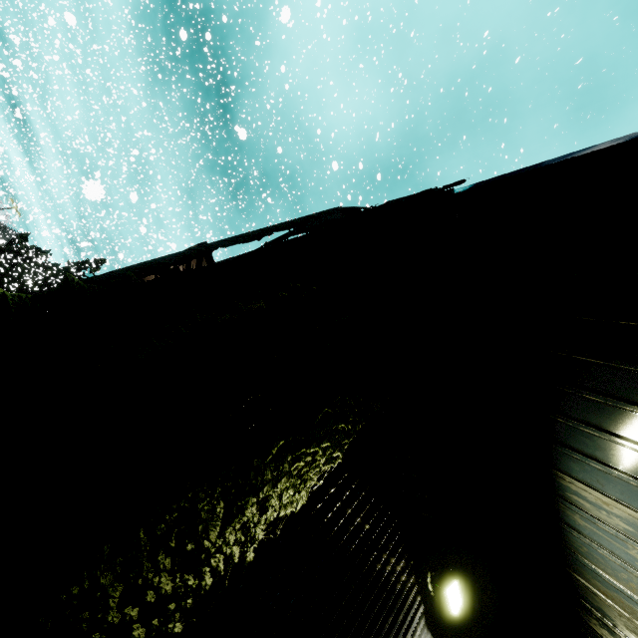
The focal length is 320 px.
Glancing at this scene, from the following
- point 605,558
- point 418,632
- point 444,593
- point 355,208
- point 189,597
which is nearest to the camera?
point 189,597

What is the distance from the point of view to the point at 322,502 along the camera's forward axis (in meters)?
2.68

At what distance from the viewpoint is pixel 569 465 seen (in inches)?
164

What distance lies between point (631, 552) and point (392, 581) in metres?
3.04

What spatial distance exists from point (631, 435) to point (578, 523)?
1930mm

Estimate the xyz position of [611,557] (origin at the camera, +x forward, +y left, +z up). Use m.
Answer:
(4.12, -3.78, -3.08)

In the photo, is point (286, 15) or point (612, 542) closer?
point (286, 15)

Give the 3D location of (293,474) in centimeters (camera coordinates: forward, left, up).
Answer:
(223, 18, -109)

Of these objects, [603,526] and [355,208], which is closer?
[355,208]

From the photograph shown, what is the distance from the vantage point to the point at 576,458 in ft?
13.2

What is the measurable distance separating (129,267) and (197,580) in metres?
1.79

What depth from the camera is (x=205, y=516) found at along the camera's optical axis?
179cm

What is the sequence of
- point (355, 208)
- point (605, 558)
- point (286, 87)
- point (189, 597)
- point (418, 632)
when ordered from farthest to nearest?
point (286, 87) > point (605, 558) > point (418, 632) > point (355, 208) > point (189, 597)

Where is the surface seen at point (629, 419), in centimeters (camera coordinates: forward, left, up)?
(330, -322, -104)

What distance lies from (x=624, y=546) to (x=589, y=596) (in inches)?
61.3

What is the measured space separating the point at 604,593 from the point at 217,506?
19.4 feet

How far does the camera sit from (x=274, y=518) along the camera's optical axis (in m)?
2.34

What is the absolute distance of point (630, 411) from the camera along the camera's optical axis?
3.27 metres

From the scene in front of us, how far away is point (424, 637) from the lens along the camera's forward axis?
374 centimetres

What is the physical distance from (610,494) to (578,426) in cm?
88

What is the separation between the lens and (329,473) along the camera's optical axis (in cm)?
274

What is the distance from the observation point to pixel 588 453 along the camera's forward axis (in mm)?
3855
